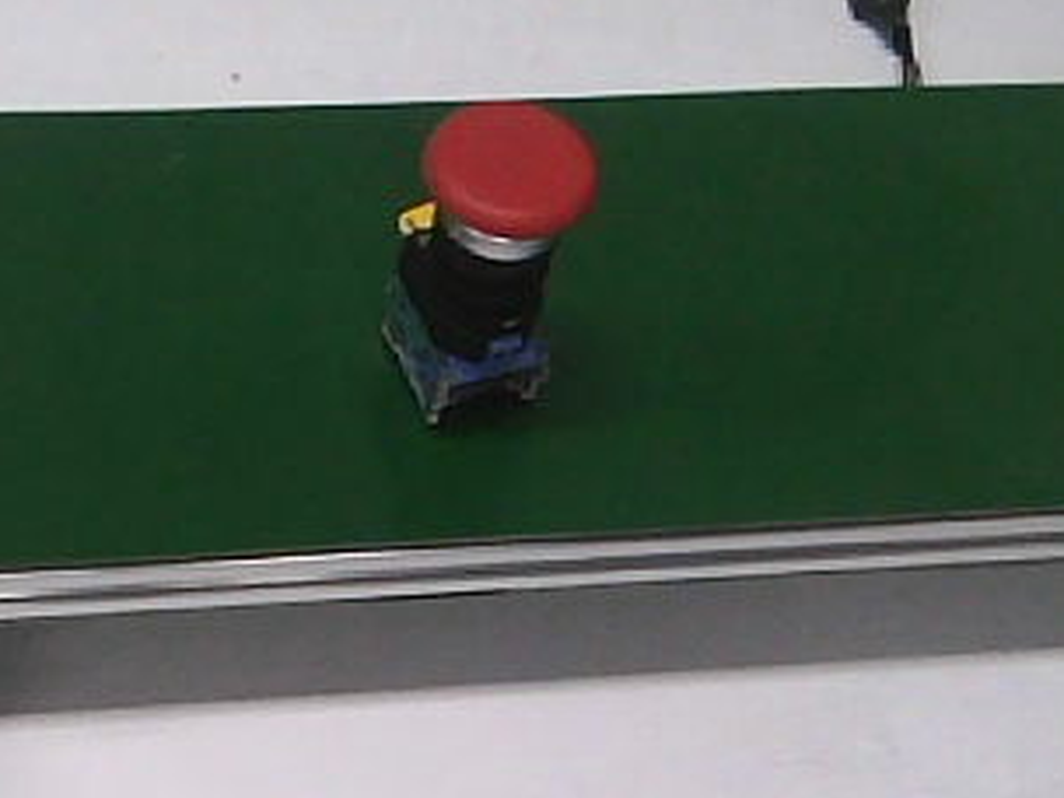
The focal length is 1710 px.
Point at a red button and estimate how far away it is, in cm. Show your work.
Position in the image: (509, 162)
Edges: (425, 171), (596, 171)
Apparent span = 596 - 425 = 171 px
Physical span: about 3.7 cm
Depth = focal length * physical span / apparent span = 1710 * 3.7 / 171 = 37.0 cm
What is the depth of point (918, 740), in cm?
46.5
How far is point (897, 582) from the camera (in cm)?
49.2
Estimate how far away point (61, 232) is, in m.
0.448
